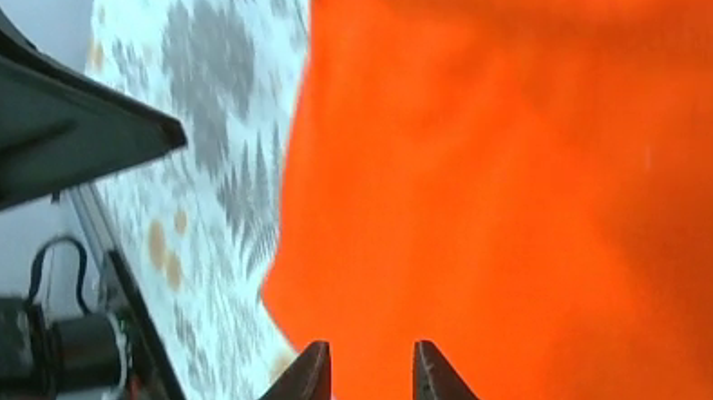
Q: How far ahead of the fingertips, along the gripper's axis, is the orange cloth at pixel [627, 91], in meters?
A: 0.07 meters
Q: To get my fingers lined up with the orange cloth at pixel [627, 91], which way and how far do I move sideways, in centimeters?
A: 7 centimeters to the right
